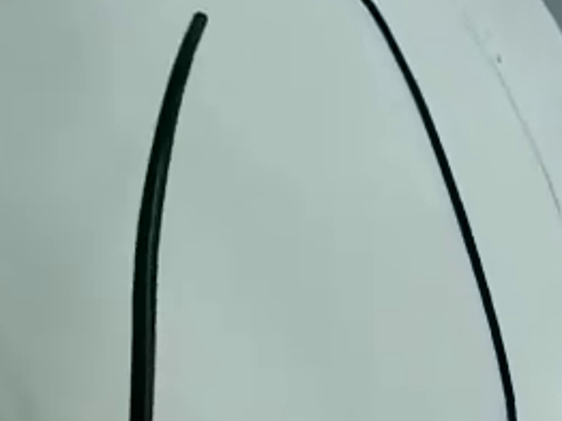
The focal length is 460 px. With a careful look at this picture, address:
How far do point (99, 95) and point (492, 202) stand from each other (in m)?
0.315

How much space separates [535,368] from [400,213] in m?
0.211

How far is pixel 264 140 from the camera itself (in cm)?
24.6

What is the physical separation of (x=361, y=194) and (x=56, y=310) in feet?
0.603

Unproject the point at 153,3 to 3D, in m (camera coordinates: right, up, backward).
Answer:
(-0.067, 0.124, -0.240)

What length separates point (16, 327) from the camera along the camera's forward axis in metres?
0.152

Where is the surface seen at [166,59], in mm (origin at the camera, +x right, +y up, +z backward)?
(-58, 83, -231)

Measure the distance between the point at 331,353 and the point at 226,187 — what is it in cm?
10.0

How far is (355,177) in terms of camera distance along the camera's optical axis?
0.274 m

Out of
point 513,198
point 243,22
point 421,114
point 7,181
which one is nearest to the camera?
point 7,181

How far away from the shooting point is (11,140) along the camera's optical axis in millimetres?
174

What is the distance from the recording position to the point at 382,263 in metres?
0.266

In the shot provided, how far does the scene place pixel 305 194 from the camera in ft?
0.817

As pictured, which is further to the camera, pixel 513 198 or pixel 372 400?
pixel 513 198

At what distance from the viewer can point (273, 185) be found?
0.239 meters

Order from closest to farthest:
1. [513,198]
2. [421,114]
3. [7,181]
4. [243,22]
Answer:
[7,181]
[243,22]
[421,114]
[513,198]

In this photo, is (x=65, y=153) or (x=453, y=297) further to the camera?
(x=453, y=297)

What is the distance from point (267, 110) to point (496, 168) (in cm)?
24.6

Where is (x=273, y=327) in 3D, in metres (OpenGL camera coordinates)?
(-0.003, -0.056, -0.214)

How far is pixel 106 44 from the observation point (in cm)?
21.5

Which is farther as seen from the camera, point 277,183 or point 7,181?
point 277,183

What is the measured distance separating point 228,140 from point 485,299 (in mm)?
227

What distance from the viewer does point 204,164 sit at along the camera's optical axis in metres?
0.221
